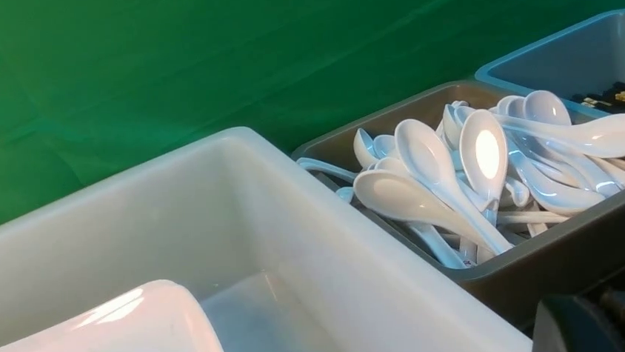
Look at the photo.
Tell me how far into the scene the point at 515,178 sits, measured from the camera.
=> Roughly 54.8 cm
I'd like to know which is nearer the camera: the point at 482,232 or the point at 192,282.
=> The point at 482,232
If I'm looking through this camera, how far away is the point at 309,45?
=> Roughly 67.6 cm
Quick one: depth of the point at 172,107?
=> Roughly 63.7 cm
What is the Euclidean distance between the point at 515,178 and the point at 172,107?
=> Roughly 32.0 cm
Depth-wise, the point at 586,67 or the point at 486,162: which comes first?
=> The point at 486,162
